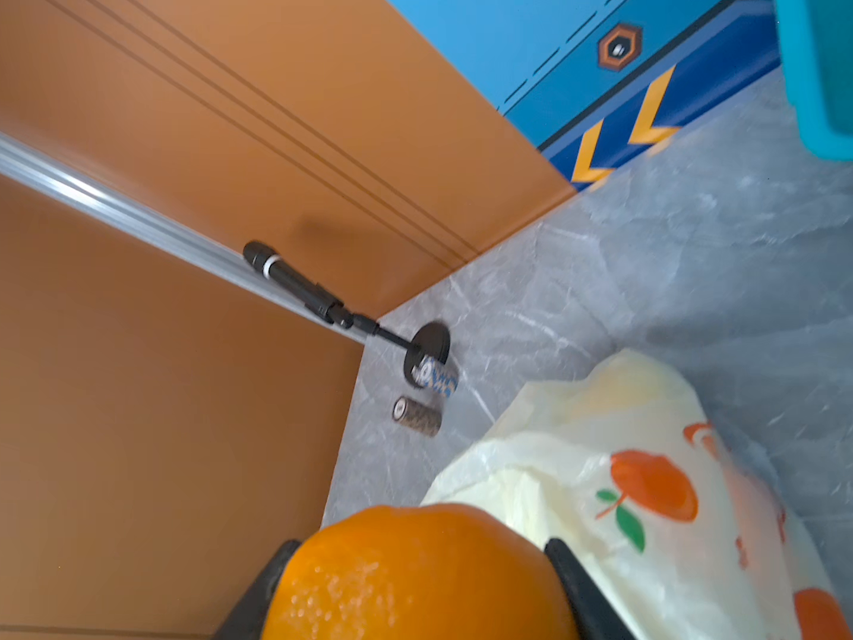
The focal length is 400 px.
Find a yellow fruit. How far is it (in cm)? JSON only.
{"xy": [420, 604], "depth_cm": 5.7}
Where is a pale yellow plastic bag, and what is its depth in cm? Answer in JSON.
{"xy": [602, 465], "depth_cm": 20.5}
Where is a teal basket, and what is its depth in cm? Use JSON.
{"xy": [831, 41], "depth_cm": 27.7}
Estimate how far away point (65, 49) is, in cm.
52.8
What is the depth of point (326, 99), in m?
0.532
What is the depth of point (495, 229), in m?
0.679
